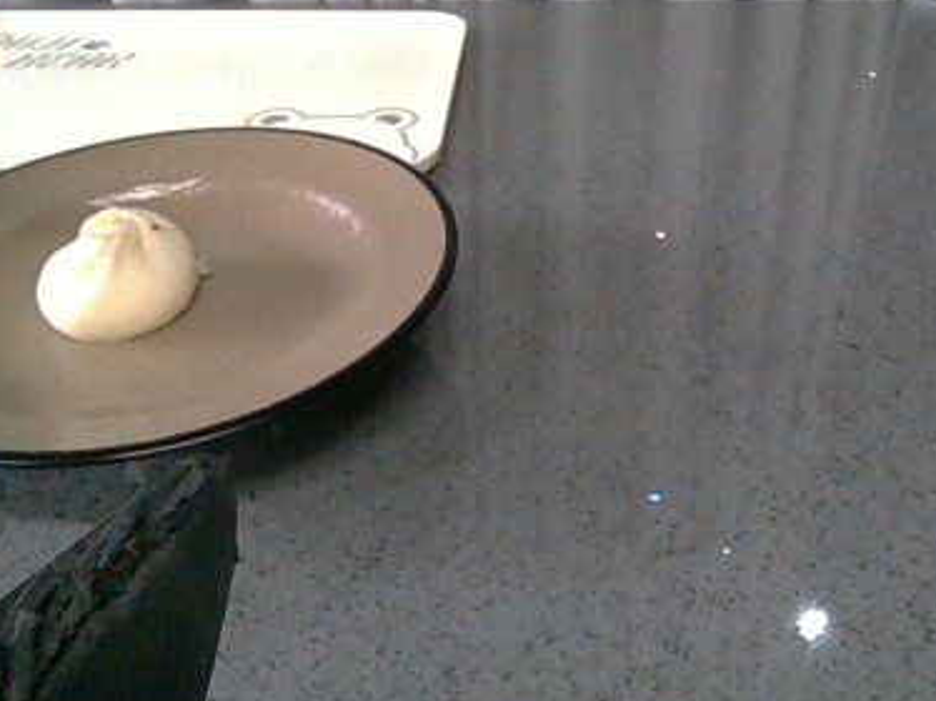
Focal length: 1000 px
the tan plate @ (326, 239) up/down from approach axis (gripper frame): Down 13.2 centimeters.
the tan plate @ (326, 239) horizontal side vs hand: Left.
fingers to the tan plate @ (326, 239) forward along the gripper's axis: 29.2 centimeters.
